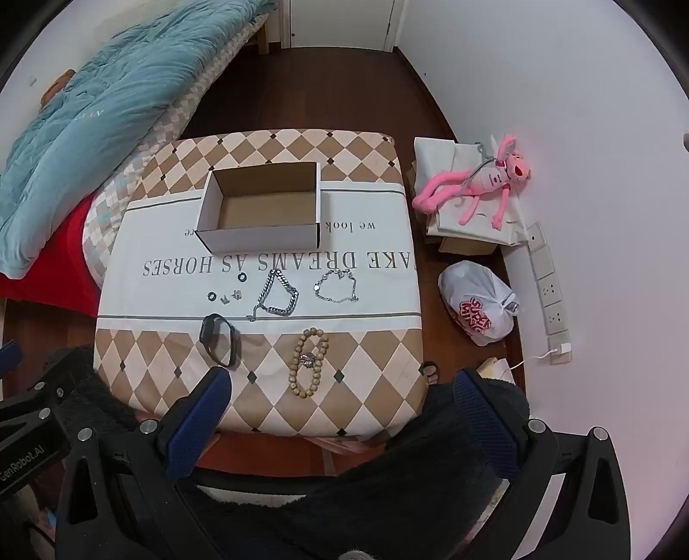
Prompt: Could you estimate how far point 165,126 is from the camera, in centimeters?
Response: Maybe 49.7 cm.

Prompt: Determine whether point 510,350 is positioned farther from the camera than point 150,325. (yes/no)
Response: Yes.

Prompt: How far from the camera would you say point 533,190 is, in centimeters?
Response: Roughly 65.0 cm from the viewpoint.

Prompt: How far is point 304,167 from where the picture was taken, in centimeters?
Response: Somewhere near 38.8 cm.

